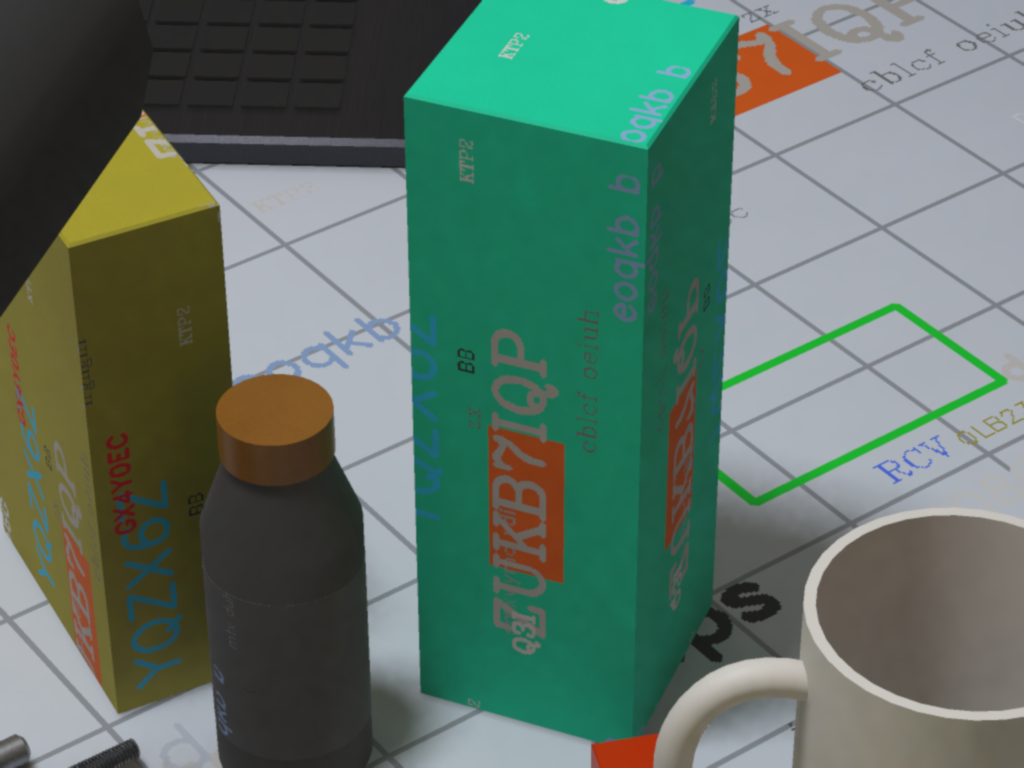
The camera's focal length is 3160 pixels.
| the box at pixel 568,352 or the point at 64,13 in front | the point at 64,13 |
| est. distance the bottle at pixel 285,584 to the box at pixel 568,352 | 9.5 cm |
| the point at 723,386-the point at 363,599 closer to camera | the point at 363,599 |
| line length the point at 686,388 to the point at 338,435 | 18.1 cm |
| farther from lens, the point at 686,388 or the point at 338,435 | the point at 338,435 |
